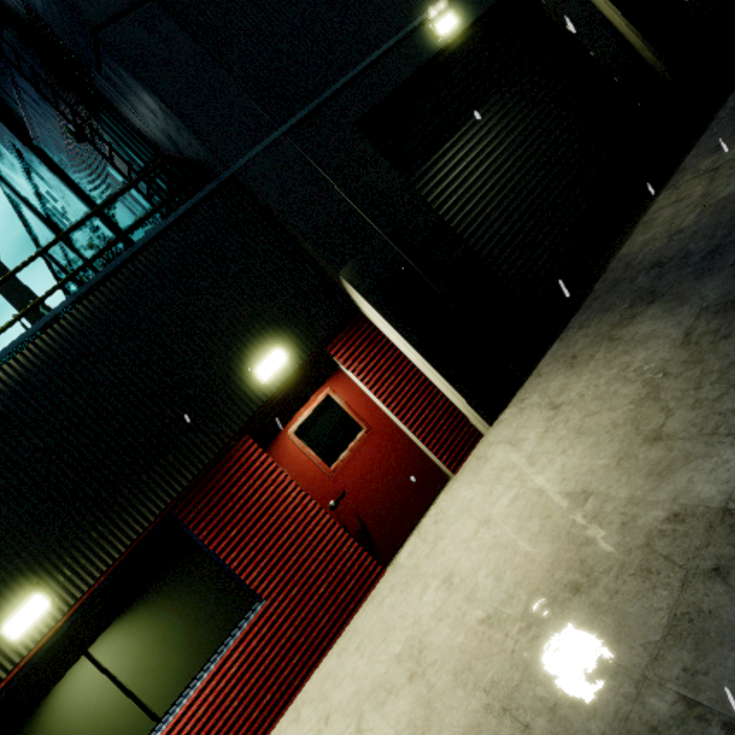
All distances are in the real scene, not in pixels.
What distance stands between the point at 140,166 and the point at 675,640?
1001 centimetres

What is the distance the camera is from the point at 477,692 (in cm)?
455

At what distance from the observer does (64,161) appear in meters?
12.7

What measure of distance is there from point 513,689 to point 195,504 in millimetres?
3799

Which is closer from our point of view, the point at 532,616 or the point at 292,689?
the point at 532,616

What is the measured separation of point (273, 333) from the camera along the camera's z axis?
7.07m

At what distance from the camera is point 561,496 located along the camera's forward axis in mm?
5520

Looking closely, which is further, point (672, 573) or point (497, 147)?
point (497, 147)

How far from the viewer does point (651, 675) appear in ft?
11.9

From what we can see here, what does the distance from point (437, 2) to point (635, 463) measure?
8030mm

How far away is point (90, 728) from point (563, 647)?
16.1 feet

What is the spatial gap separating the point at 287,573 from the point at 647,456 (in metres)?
4.14

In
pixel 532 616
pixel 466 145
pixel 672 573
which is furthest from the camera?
pixel 466 145

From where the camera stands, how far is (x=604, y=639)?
4.04m

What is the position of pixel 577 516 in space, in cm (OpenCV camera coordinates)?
(181, 126, 514)

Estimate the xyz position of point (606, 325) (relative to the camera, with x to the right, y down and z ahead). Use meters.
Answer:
(3.11, -0.61, 7.44)

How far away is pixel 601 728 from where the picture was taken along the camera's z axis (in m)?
3.62

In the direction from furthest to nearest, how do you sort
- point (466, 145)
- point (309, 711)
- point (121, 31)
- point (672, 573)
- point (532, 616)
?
point (466, 145) → point (121, 31) → point (309, 711) → point (532, 616) → point (672, 573)

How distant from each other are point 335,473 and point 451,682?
290cm

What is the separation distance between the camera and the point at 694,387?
5.21m

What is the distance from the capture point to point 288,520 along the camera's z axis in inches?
270

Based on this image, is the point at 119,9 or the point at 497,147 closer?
the point at 119,9

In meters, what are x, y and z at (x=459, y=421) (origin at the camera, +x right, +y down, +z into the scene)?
(1.24, 0.69, 7.87)
